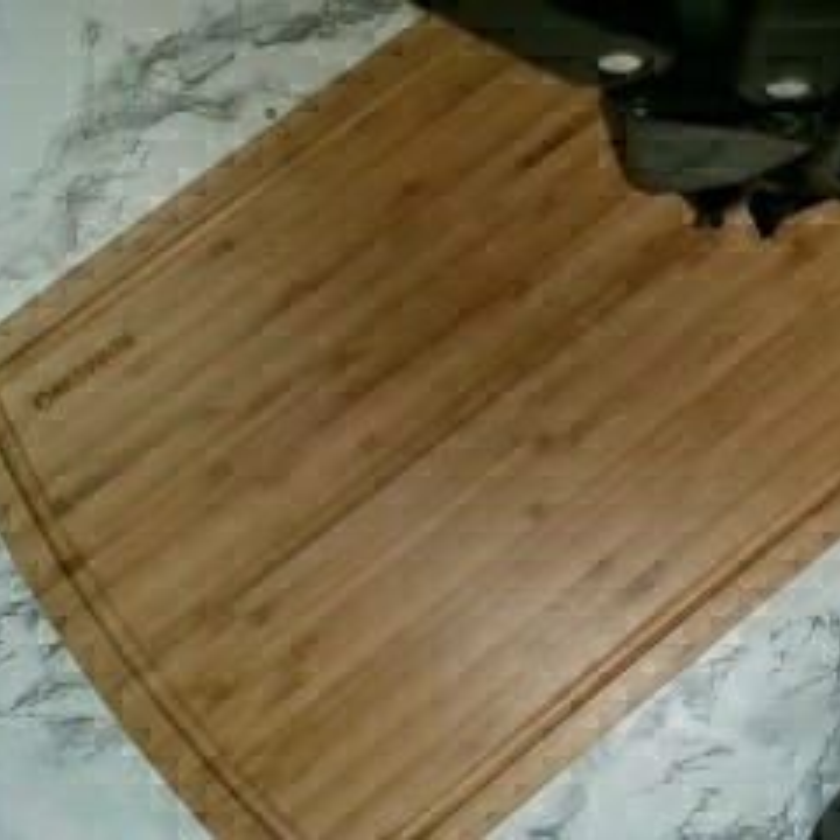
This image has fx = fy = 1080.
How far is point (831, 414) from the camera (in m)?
0.462
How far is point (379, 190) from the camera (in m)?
0.475
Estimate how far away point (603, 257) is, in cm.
47.0
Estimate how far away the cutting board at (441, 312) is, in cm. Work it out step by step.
True span ≈ 29.5 cm
Edge pixels: (294, 111), (695, 659)
Span in pixels = √((695 − 294)² + (659 − 111)²) = 679 px
Depth = focal length × true span / span in pixels = 1080 × 29.5 / 679 = 46.9 cm
